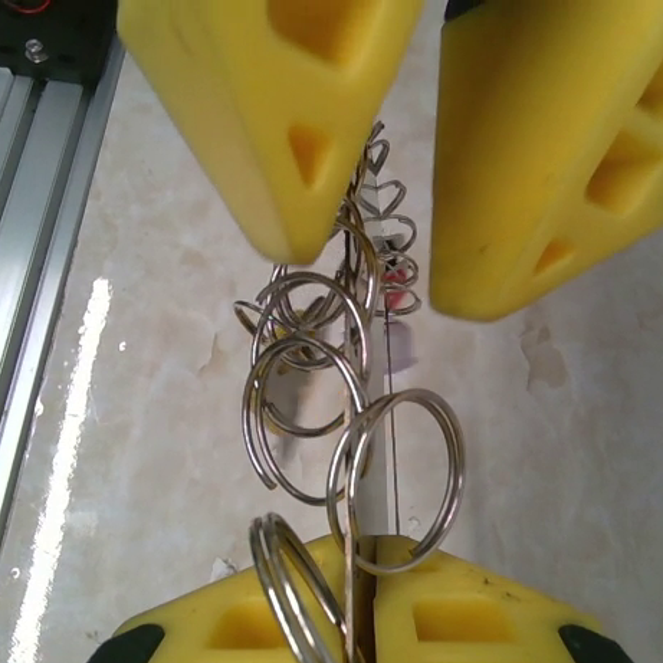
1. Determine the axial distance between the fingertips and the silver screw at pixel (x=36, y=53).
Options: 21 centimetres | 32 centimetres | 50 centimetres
32 centimetres
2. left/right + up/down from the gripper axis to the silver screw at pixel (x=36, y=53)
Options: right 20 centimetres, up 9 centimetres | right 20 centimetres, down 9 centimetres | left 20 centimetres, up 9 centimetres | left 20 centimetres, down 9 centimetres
left 20 centimetres, up 9 centimetres
